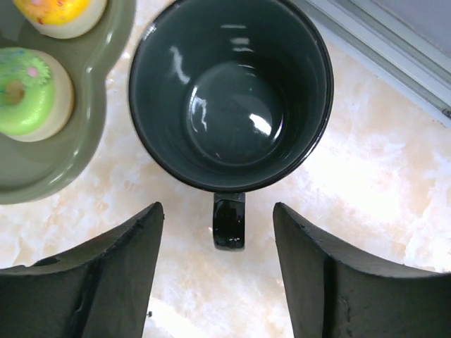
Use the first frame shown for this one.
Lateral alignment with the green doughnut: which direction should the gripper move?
Left.
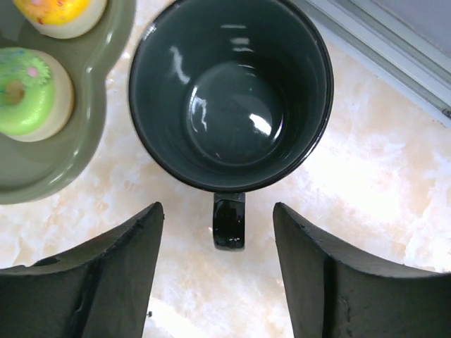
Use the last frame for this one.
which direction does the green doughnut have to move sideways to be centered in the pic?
Right.
